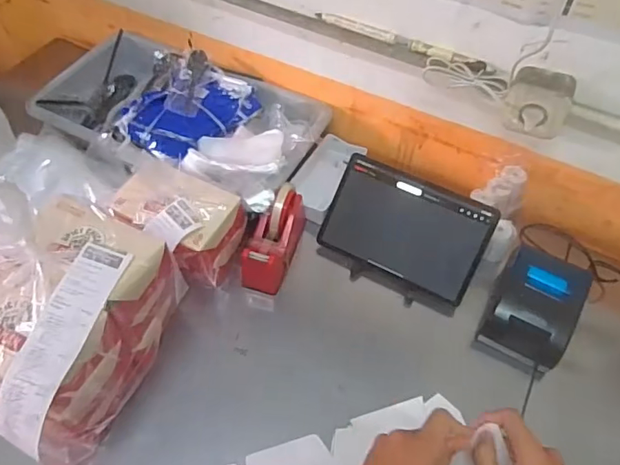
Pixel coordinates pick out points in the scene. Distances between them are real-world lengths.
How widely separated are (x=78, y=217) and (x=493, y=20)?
2.005 ft

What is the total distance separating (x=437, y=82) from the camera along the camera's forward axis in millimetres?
781

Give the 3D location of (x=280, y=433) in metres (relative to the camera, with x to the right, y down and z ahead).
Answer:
(-0.045, 0.312, 0.792)

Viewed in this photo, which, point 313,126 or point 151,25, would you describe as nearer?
point 313,126

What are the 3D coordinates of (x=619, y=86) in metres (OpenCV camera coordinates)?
(0.408, -0.193, 0.675)

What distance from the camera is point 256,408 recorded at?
0.79m

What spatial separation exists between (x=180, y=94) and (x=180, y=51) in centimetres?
15.0

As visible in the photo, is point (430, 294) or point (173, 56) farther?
point (173, 56)

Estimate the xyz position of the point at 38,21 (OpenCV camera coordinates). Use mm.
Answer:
(-594, -462, 1120)

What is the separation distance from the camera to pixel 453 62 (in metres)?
0.75

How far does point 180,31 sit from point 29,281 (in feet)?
1.99

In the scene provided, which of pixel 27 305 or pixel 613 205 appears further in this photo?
pixel 613 205

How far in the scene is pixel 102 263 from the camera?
604mm

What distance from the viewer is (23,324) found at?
0.57 metres

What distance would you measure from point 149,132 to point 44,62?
0.51 meters

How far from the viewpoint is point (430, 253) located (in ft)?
2.67

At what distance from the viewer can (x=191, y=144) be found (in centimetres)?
87.7

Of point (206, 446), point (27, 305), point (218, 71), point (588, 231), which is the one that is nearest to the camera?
point (27, 305)

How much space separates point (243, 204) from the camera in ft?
2.64

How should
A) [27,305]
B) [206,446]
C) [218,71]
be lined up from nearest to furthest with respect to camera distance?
[27,305] < [206,446] < [218,71]

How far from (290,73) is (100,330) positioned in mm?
570

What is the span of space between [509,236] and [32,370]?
70.0cm

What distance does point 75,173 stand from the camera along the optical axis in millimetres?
887
